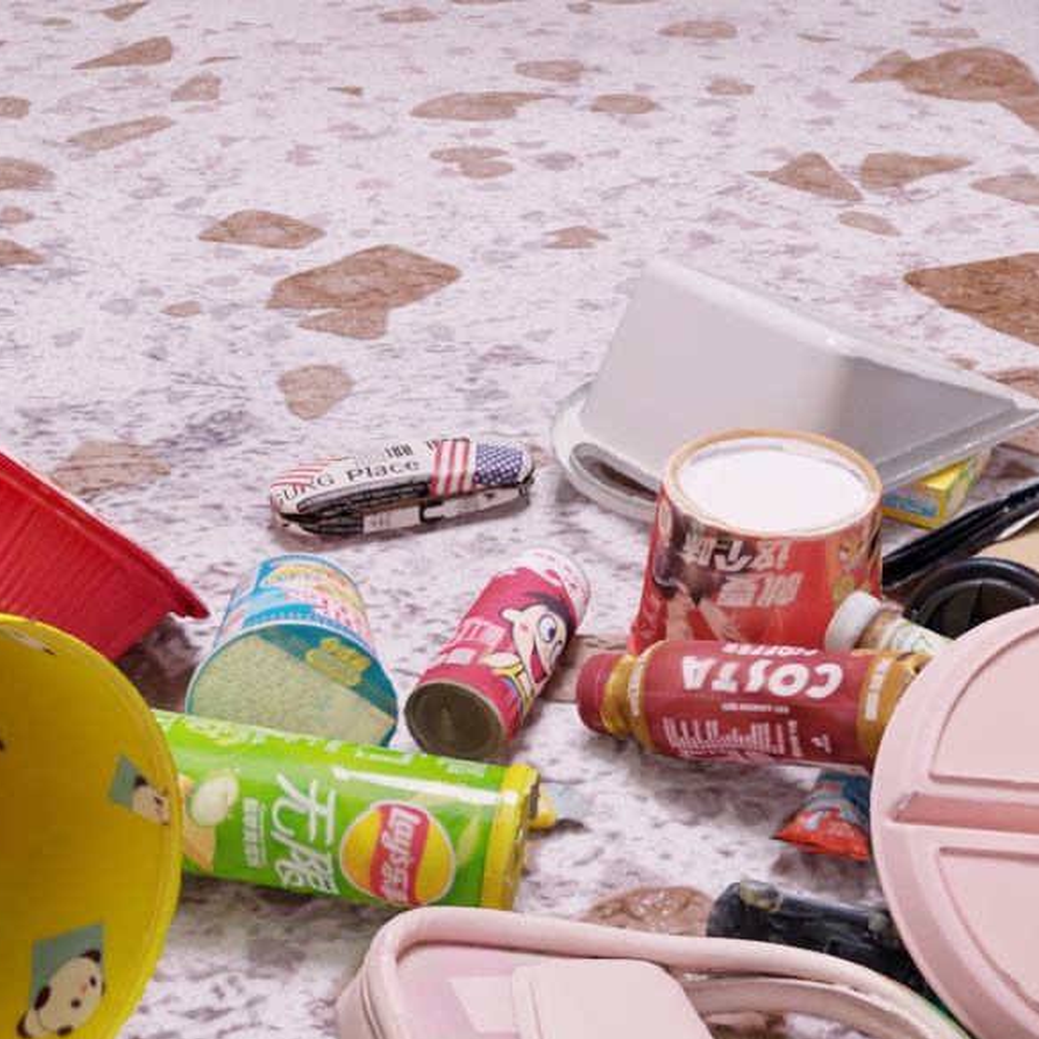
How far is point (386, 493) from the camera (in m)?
0.958
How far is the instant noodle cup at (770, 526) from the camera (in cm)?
83.5
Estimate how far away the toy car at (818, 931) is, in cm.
66.9
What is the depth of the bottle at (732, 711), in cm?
76.0
